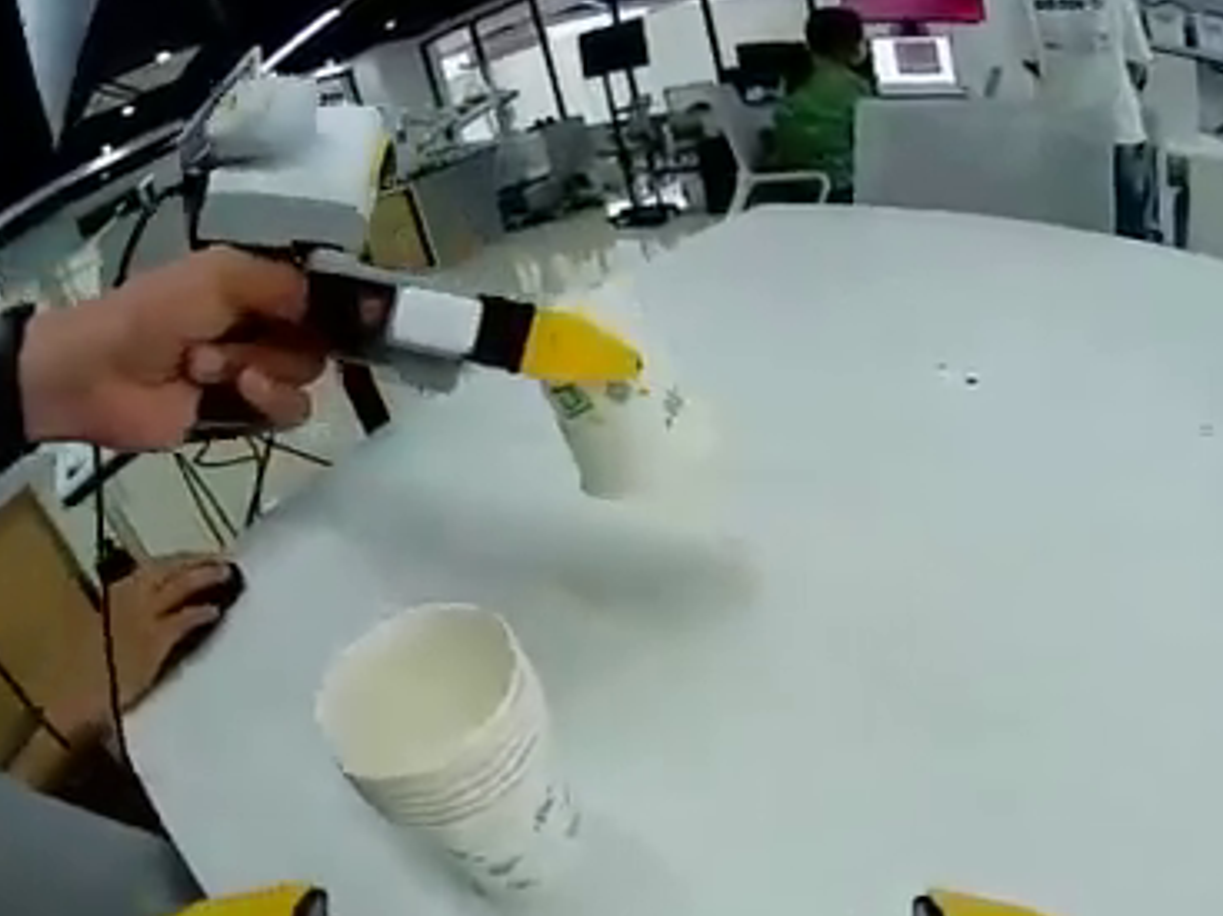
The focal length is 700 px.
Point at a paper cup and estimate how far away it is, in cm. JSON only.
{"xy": [634, 438], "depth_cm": 30.5}
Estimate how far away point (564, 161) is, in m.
4.740
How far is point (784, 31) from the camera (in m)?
3.562
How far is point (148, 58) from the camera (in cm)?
306.9
